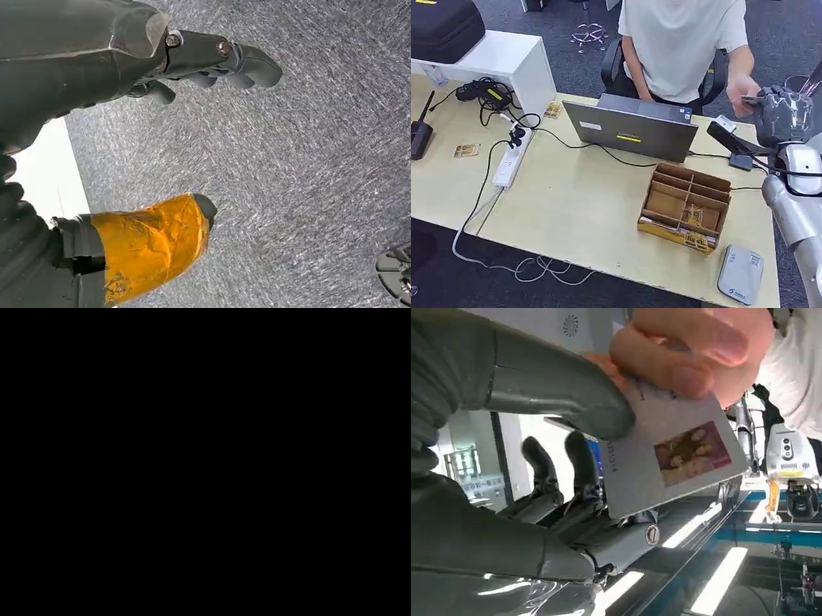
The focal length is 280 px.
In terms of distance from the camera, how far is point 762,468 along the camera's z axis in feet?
5.87

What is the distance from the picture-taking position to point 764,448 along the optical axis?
1.69 metres

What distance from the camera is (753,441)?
1.86 meters

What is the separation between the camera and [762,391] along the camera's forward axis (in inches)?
67.05

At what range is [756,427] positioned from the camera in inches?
73.90
